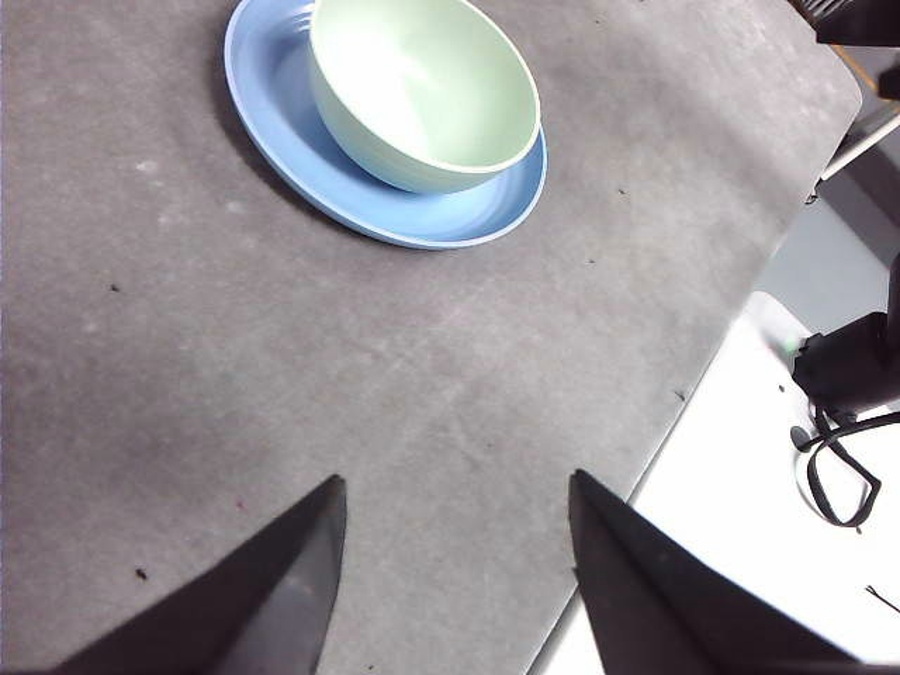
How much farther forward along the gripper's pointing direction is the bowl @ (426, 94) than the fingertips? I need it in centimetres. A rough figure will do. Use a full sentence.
The forward offset of the bowl @ (426, 94) from the gripper's fingertips along the approach axis is 35 centimetres.
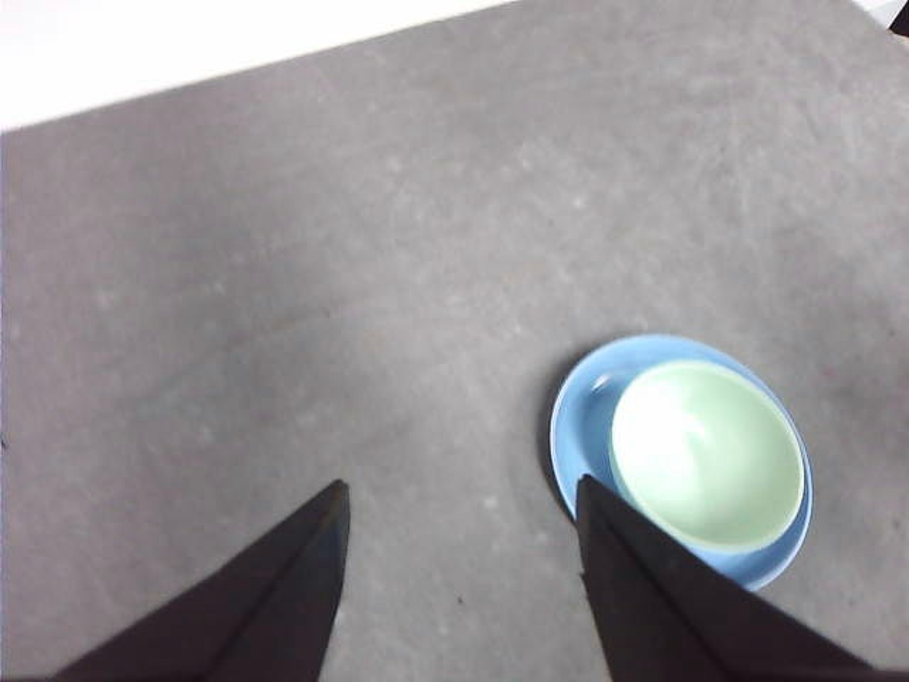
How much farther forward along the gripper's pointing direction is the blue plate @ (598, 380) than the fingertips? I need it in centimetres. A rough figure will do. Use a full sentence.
The forward offset of the blue plate @ (598, 380) from the gripper's fingertips along the approach axis is 36 centimetres.
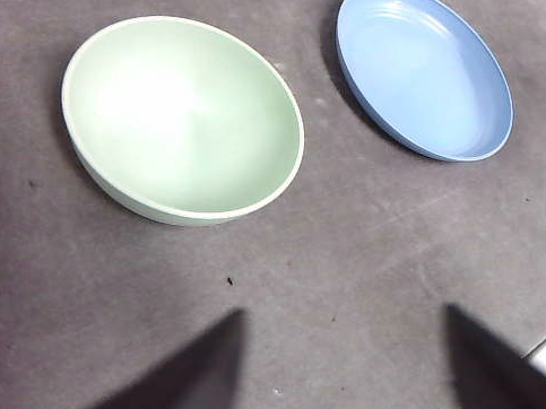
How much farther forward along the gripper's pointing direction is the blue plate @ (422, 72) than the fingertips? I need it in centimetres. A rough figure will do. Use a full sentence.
The forward offset of the blue plate @ (422, 72) from the gripper's fingertips along the approach axis is 41 centimetres.
